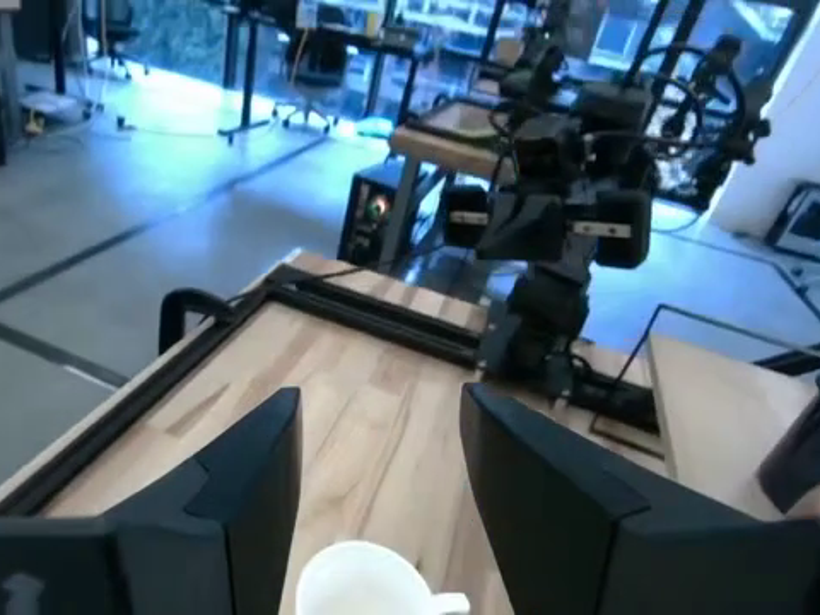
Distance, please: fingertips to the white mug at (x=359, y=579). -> About 29.7 centimetres.
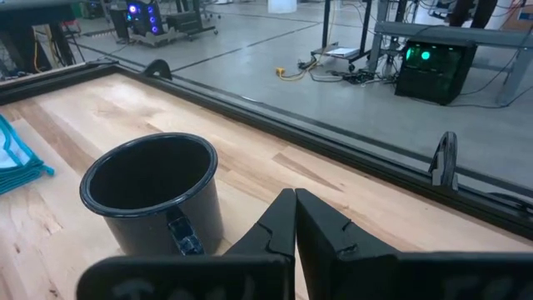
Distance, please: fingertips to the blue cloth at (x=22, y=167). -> About 38.8 centimetres.
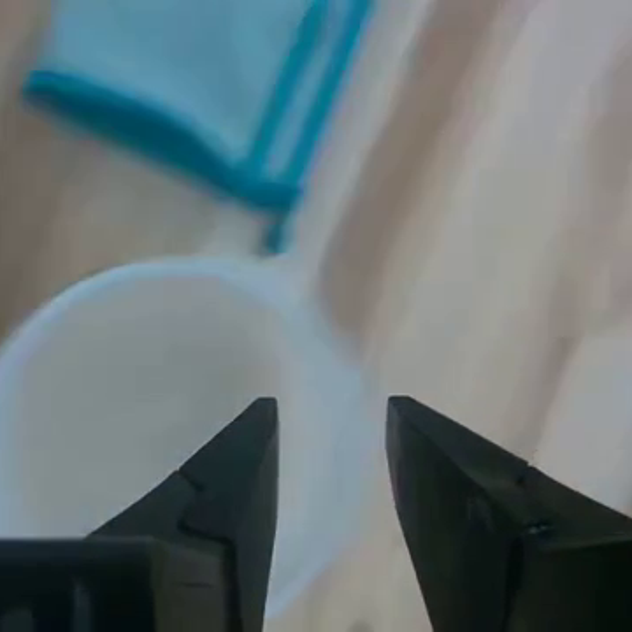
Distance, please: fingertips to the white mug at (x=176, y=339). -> About 10.3 centimetres.
